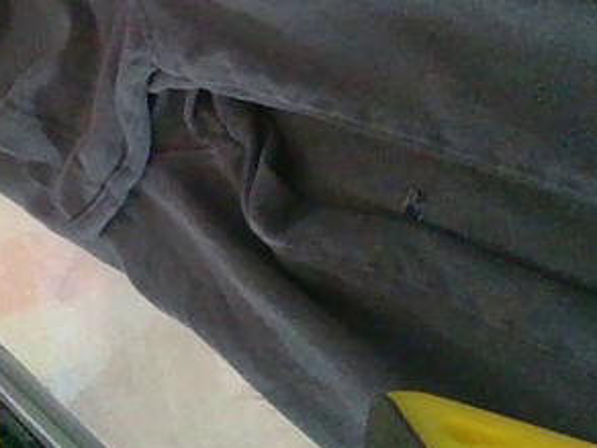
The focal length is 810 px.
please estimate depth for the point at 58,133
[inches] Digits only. 14.1
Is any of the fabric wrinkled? Yes, it has folds.
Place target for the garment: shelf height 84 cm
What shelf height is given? The shelf height given is 84 cm.
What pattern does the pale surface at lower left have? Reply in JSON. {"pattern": "mottled"}
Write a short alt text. Dark, creased fabric lies over a pale surface, with a bright yellow object at the bottom edge.
